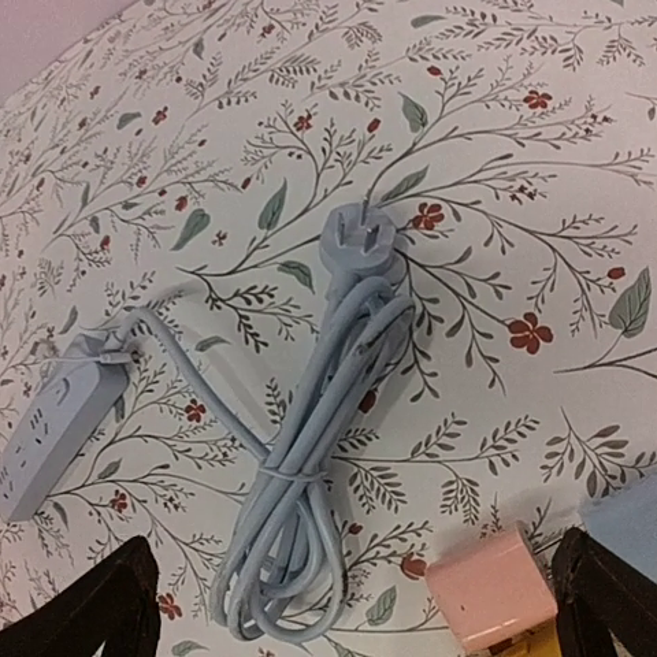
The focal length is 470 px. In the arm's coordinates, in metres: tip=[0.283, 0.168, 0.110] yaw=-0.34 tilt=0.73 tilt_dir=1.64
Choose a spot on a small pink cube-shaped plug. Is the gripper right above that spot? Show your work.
Small pink cube-shaped plug: pixel (492, 594)
Going straight down, the gripper lands at: (438, 496)
Gap right in the image ≈ 0.025 m
Gap up in the image ≈ -0.036 m
Image right, in the arm's axes = (cos(yaw), sin(yaw)) = (cos(-0.34), sin(-0.34)) = (0.943, -0.333)
Image up, in the arm's axes = (-sin(yaw), cos(yaw)) = (0.333, 0.943)
Move = gap right · image right + gap up · image up = 0.025 · (0.943, -0.333) + (-0.036) · (0.333, 0.943) = (0.012, -0.042) m
New position = tip + move = (0.283, 0.168) + (0.012, -0.042) = (0.295, 0.126) m
Length of the move = √(0.012² + (-0.042)²) = 0.044 m
Lined up (within 0.02 m)? 0.044 ≥ 0.02, so no
